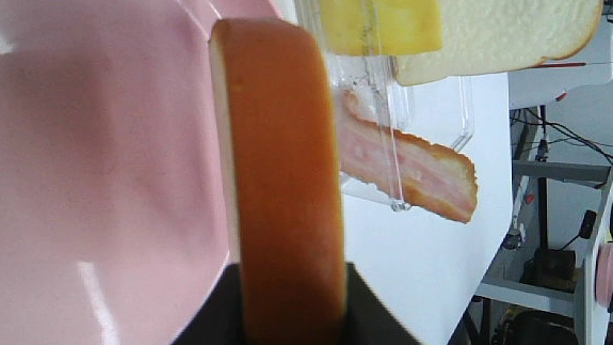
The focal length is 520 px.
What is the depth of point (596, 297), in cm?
175.7
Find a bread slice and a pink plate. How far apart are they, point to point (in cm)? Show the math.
Bread slice: pixel (271, 85), depth ≈ 8.8 cm
Pink plate: pixel (86, 237), depth ≈ 20.0 cm
Gap in the image plane ≈ 8.4 cm
Depth gap = 20.0 − 8.8 = 11.2 cm
Distance = √(gap in the image plane² + depth gap²) = √(8.4² + 11.2²) = 14.0 cm
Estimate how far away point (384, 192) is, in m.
0.317
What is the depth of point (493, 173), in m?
0.641
